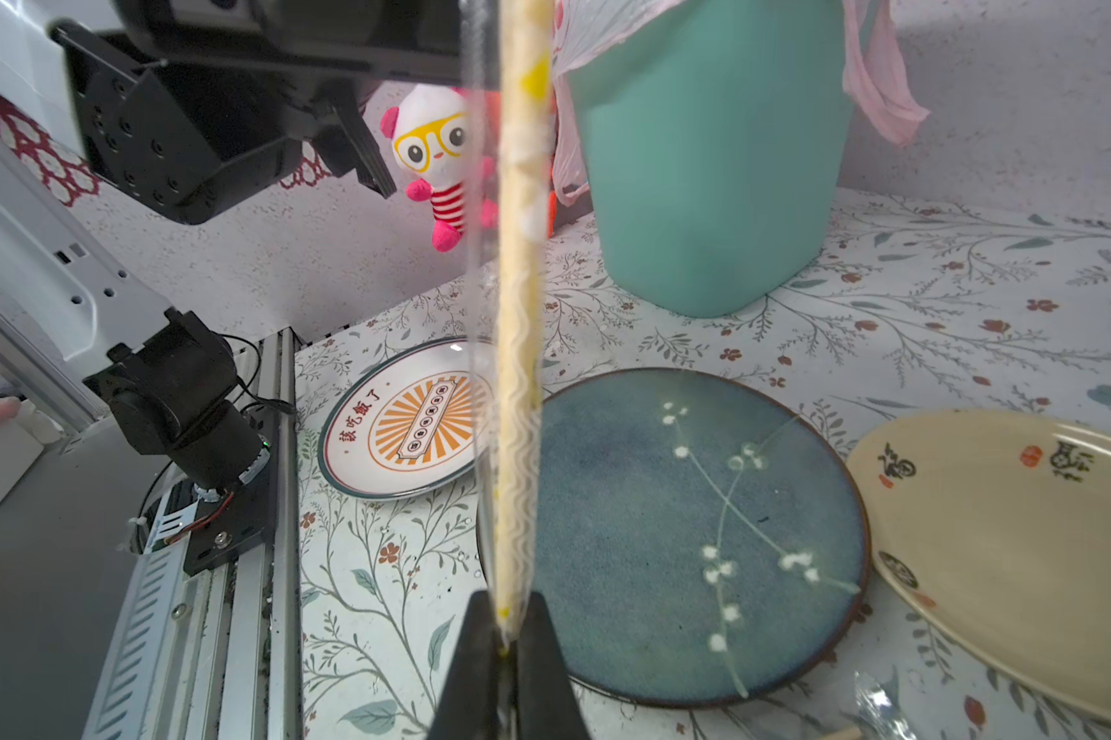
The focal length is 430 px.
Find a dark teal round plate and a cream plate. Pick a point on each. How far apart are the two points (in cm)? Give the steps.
Dark teal round plate: at (701, 607), depth ~ 21.9 cm
Cream plate: at (991, 492), depth ~ 22.9 cm
Gap in the image plane ~ 16.9 cm
Depth gap = 22.9 - 21.9 = 1.0 cm
Straight-line distance = sqrt(gap in the image plane**2 + depth gap**2) = sqrt(16.9**2 + 1.0**2) = 16.9 cm
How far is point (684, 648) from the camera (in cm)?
20.3
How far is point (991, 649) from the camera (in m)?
0.17
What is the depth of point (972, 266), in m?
0.37
